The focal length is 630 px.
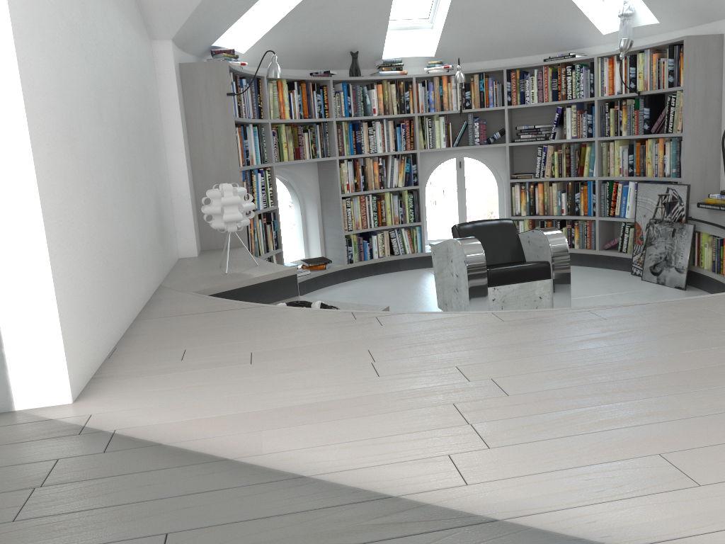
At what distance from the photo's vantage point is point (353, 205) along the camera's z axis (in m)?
6.50

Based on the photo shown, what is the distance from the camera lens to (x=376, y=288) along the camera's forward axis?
6087 mm

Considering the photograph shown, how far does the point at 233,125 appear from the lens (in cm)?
460

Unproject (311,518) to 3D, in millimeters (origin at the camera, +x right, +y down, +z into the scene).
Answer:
(-98, 511, 1210)

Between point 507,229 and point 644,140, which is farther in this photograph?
point 644,140

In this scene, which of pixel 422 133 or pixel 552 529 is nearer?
pixel 552 529

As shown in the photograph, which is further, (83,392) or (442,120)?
(442,120)

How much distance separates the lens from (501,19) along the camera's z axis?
20.3 feet

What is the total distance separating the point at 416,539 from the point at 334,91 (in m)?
5.59

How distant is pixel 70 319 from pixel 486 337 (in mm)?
1370

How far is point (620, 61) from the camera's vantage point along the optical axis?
5463mm

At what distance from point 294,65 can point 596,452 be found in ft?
18.0

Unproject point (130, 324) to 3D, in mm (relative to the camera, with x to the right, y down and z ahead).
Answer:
(-1011, 312, 2737)

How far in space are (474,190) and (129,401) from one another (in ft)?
103

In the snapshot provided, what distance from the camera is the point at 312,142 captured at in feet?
20.1

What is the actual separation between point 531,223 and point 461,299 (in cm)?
242

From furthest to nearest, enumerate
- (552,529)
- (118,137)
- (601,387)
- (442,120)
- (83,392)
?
(442,120)
(118,137)
(83,392)
(601,387)
(552,529)

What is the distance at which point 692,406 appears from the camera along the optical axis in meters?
1.56

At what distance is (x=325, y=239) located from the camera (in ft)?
21.9

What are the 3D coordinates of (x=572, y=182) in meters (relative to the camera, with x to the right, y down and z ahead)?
(2.11, -0.71, 6.31)

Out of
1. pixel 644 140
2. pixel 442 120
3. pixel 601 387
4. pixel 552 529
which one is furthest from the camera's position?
pixel 442 120

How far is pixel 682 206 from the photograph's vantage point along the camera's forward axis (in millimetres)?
5267

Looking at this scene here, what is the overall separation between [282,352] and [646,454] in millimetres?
1244
